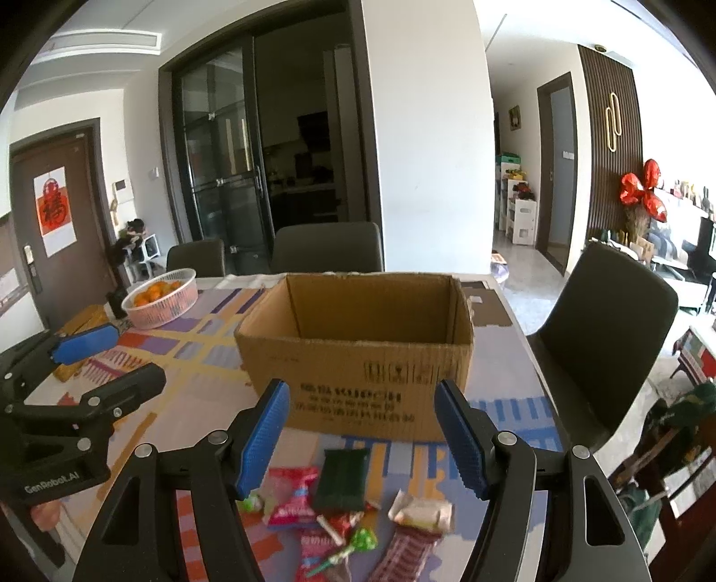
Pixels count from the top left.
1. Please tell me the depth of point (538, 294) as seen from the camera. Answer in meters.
2.02
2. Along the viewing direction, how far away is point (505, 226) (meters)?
3.37
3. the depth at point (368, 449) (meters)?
0.29
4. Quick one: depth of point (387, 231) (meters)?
1.42
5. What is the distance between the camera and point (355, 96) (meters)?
1.17
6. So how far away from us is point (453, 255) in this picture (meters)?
1.42
